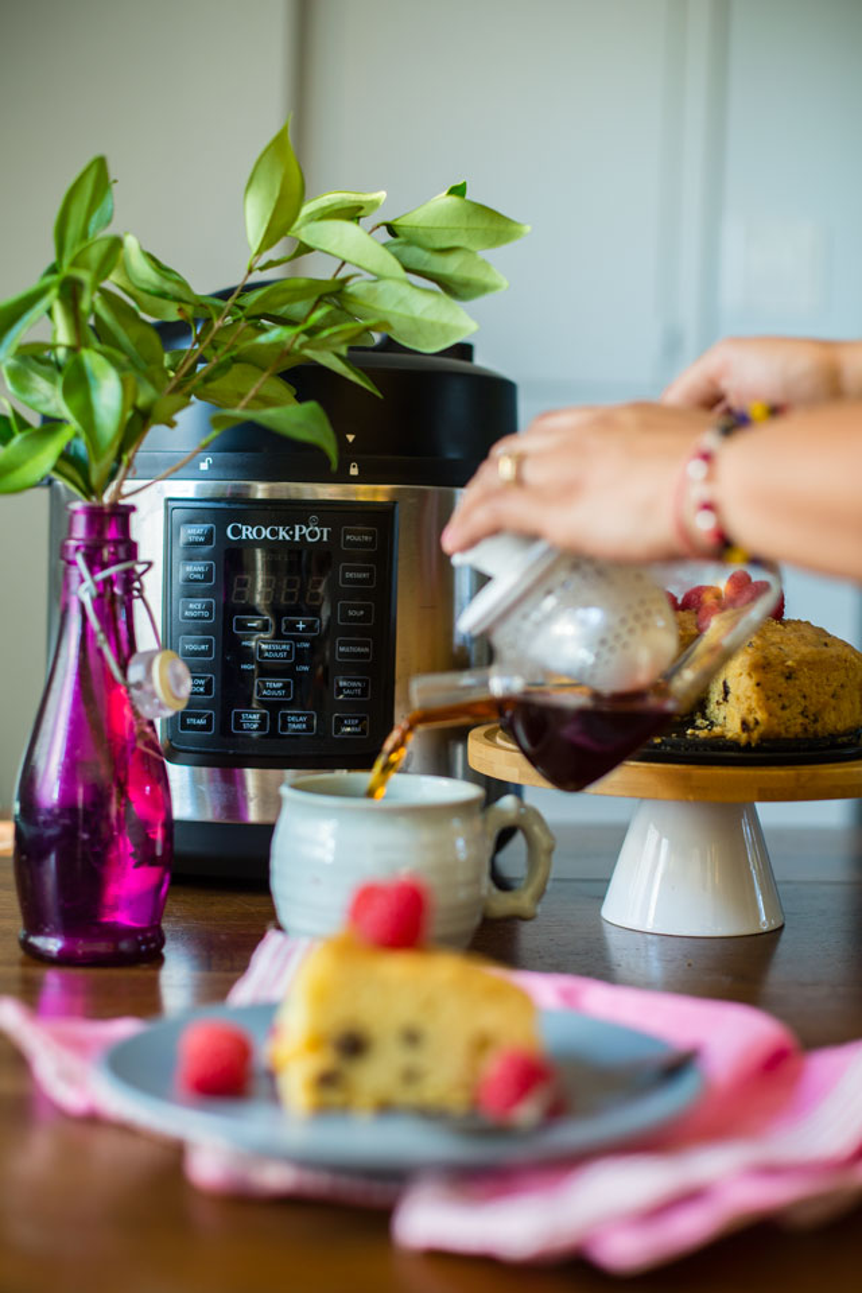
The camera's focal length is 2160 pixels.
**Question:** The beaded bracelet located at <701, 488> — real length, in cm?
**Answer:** 6.3 centimetres

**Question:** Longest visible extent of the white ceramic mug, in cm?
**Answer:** 12.7 centimetres

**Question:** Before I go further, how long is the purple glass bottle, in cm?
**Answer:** 22.4 centimetres

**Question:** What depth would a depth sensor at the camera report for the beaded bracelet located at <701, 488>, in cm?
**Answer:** 89.7 centimetres

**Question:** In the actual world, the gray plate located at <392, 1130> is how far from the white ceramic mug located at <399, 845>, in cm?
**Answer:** 22.4 centimetres

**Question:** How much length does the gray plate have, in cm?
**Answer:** 20.3 centimetres

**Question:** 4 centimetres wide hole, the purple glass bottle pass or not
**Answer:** no

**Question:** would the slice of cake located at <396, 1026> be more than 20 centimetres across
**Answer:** no

